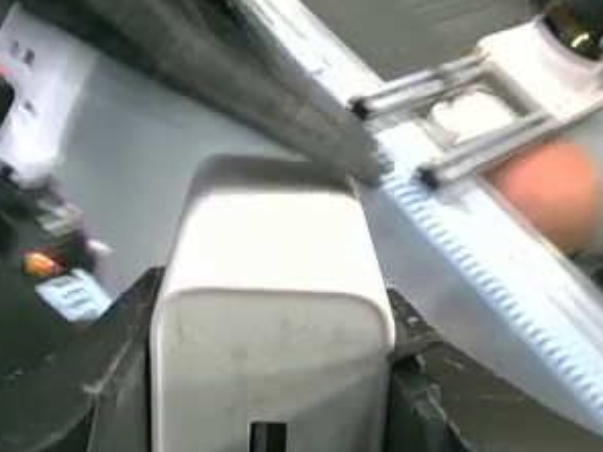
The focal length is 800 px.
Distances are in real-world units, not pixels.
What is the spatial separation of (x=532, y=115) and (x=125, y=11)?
95.0 cm

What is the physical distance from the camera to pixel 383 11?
278.8 cm

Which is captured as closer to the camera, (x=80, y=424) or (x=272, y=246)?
(x=80, y=424)

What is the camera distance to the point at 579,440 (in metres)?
0.074

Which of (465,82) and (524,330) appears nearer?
(524,330)

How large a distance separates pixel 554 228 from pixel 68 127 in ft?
2.160

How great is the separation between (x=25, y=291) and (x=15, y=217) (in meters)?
0.361

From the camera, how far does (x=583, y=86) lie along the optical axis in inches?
40.73

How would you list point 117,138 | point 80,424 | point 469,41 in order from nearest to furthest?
point 80,424
point 117,138
point 469,41

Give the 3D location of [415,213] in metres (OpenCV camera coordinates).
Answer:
(0.117, -0.014, 0.822)

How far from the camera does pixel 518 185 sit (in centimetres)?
94.3

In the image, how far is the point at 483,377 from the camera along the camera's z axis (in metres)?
0.095

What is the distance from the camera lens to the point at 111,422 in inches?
3.18

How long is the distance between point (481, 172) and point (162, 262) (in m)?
0.417

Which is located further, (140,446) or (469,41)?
(469,41)

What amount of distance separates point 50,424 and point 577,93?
1.049m

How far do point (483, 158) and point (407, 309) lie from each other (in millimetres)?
804

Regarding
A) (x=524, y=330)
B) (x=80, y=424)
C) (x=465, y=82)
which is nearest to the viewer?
(x=80, y=424)

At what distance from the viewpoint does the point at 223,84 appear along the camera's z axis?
0.397 feet

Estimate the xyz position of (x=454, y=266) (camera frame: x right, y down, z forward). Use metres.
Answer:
(0.151, 0.039, 0.793)

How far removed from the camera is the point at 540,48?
1.018 m

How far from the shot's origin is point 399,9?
284.7cm

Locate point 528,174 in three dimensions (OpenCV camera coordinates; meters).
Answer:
(0.270, -0.062, 0.955)
